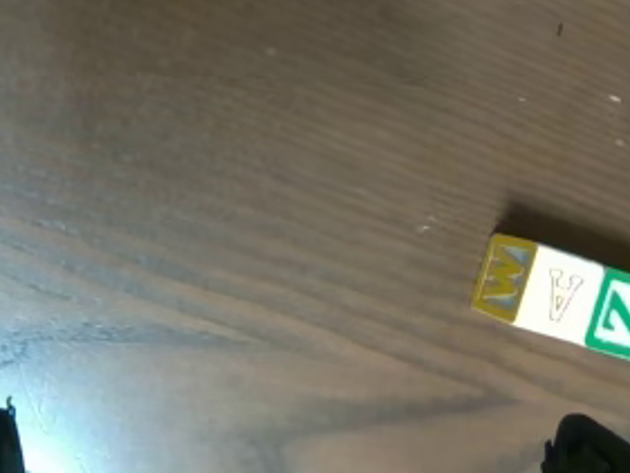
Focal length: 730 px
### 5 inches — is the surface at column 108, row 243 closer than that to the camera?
nope

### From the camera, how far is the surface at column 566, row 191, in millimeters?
294 millimeters

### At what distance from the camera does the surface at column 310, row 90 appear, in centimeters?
25.2 centimeters

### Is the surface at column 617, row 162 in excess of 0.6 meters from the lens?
nope

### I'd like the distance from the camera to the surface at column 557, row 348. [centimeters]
30.4 centimeters

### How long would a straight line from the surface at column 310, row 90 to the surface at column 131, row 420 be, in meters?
0.128 meters

